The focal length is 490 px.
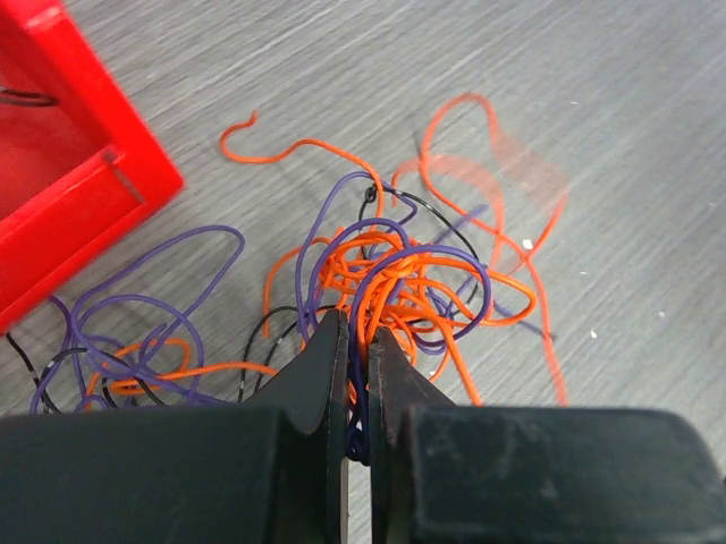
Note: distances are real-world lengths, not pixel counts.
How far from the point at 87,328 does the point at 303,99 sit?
12.5 cm

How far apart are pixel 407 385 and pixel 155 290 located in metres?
0.133

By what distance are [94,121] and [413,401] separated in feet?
0.394

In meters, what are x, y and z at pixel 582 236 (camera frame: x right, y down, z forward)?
(0.115, -0.019, 0.255)

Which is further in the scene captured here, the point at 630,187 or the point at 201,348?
the point at 630,187

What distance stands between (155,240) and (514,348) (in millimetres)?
170

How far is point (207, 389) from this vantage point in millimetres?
195

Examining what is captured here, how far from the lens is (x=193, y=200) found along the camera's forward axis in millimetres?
195

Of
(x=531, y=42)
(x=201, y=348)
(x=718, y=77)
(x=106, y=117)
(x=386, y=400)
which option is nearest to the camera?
(x=386, y=400)

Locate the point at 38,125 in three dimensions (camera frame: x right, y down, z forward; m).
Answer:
(-0.117, -0.053, 0.177)

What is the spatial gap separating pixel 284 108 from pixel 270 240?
5.7cm

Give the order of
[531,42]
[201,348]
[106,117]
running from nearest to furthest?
[106,117]
[201,348]
[531,42]

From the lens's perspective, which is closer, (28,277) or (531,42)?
(28,277)

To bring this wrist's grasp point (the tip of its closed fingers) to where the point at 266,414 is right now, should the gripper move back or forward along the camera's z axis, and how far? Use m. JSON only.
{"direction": "back", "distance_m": 0.108}

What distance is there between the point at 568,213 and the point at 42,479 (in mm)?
259

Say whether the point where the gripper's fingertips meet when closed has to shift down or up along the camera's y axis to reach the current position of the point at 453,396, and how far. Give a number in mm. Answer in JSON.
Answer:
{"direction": "down", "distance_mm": 40}

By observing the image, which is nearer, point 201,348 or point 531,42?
point 201,348

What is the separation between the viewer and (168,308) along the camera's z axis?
0.190 metres

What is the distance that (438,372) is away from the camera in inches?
8.88

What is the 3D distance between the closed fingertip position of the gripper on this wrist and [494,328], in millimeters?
108

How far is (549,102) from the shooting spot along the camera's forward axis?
0.251 m

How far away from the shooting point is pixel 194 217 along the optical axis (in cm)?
19.5

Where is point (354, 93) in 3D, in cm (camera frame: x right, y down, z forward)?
(-0.4, -7.9, 21.8)

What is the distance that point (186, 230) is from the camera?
0.637 feet

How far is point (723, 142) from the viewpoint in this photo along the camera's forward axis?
0.951ft

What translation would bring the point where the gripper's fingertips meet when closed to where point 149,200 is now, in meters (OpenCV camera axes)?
(-0.069, -0.042, 0.010)

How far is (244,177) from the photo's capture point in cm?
20.2
